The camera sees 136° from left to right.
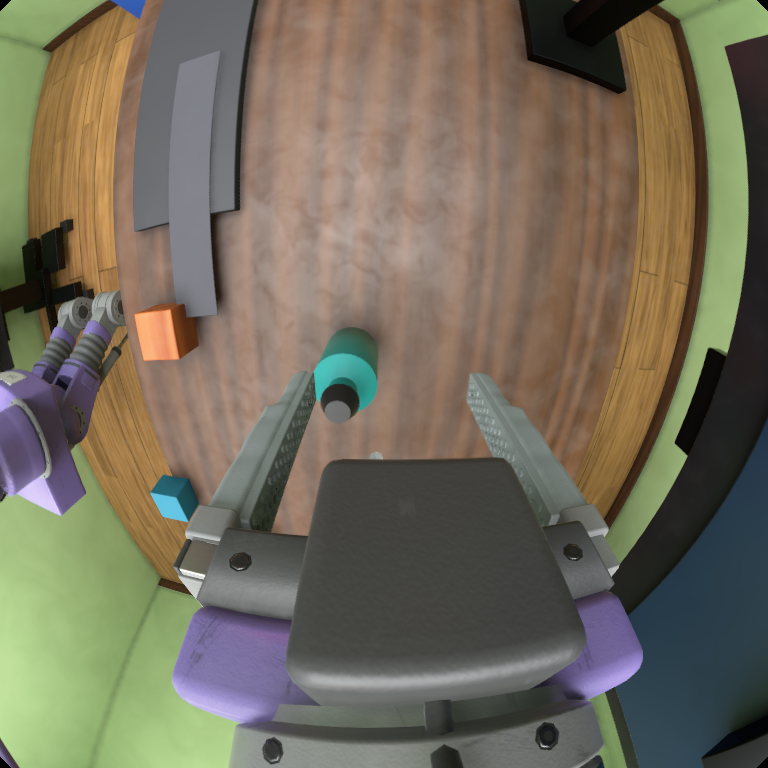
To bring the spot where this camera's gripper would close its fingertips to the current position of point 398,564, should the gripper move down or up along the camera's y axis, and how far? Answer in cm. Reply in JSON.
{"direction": "down", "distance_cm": 1.9}

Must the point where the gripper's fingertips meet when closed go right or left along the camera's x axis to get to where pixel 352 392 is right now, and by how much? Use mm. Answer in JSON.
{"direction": "left", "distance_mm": 29}

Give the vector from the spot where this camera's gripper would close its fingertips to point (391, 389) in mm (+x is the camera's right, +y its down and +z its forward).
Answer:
(5, 5, 225)

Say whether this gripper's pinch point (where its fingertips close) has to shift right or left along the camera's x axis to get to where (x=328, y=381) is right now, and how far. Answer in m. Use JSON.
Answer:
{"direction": "left", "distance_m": 0.052}

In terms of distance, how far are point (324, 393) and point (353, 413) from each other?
2.8 centimetres

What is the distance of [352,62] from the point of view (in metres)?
0.226

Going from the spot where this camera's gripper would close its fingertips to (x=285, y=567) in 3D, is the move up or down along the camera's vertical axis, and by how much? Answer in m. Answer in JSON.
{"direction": "down", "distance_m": 0.033}

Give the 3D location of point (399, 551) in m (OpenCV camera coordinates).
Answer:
(0.002, 0.019, 0.034)

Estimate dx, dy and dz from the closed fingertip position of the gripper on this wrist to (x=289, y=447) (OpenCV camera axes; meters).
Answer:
(-0.040, 0.023, -0.052)

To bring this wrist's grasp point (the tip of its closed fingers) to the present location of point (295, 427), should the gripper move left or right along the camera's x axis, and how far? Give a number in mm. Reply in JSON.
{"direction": "left", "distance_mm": 40}

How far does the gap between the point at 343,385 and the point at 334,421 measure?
29mm

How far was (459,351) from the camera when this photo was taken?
1.226ft

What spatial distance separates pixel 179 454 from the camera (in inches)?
17.37

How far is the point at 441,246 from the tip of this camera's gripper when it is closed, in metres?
0.222

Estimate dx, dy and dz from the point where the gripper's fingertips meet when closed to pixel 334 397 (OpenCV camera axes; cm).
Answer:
(-4.2, 0.9, 7.4)

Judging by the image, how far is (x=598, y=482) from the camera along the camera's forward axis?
1.485 m

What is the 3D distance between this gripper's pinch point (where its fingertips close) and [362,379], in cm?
11.3

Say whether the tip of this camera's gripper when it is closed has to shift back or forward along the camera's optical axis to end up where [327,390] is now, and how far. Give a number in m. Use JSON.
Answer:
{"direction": "forward", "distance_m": 0.082}

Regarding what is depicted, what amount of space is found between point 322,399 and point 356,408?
2.8 centimetres

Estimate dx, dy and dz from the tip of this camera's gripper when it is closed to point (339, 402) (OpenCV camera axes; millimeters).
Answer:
(-38, 13, 72)
